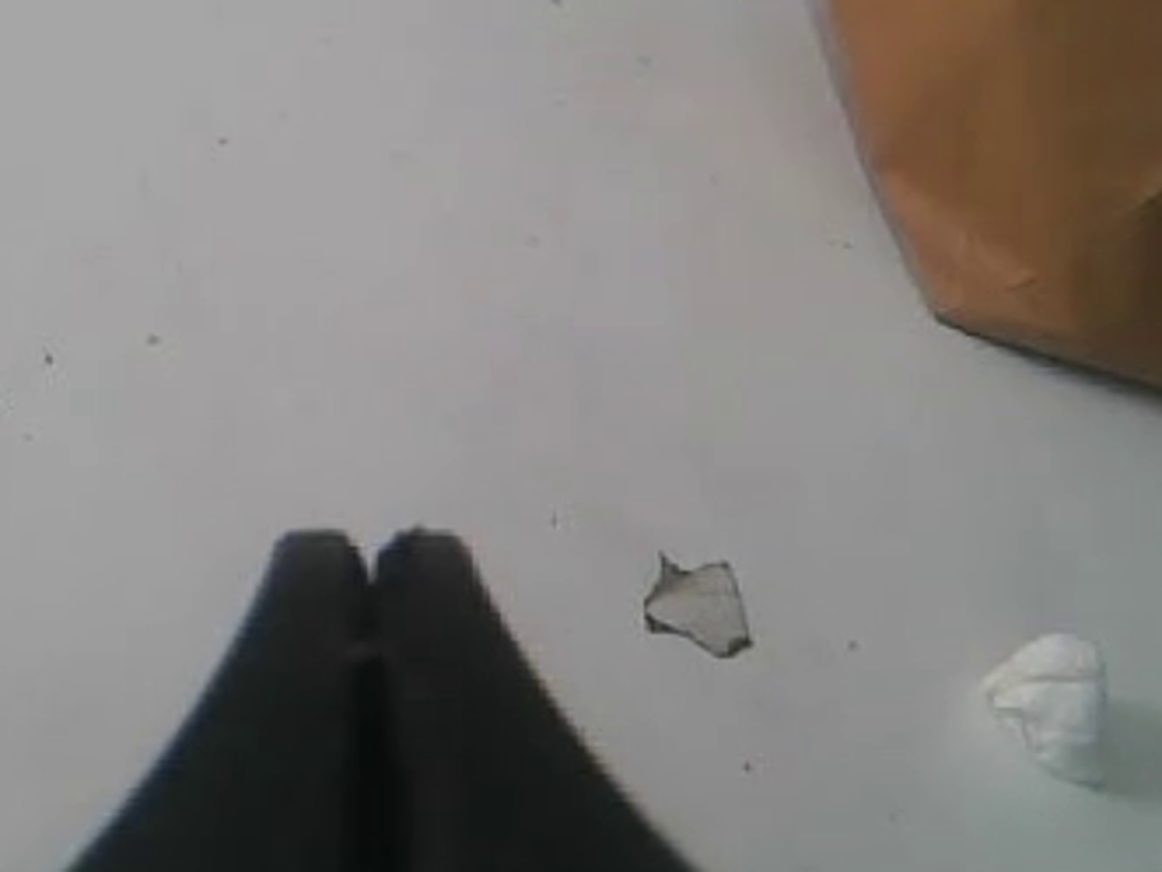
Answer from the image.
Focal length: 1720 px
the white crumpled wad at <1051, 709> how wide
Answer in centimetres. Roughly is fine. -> 2
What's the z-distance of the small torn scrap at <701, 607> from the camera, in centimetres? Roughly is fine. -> 32
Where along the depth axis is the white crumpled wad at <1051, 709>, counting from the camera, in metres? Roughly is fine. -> 0.30
